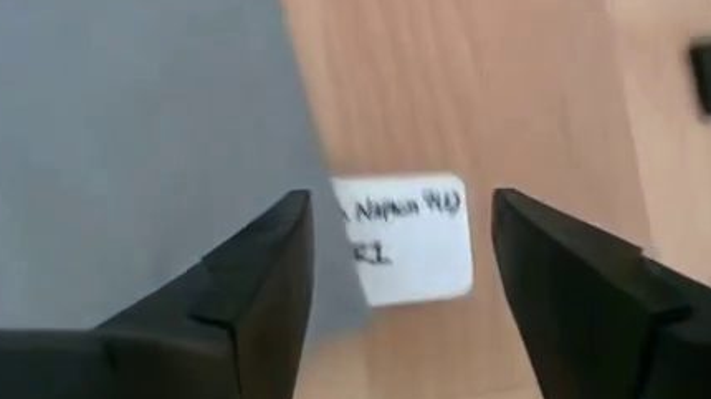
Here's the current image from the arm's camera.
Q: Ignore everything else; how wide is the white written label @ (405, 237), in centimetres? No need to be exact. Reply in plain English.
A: The span of the white written label @ (405, 237) from edge to edge is 4 centimetres.
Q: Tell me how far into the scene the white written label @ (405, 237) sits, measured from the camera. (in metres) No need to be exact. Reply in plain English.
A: In camera coordinates, the white written label @ (405, 237) has a depth of 0.15 metres.
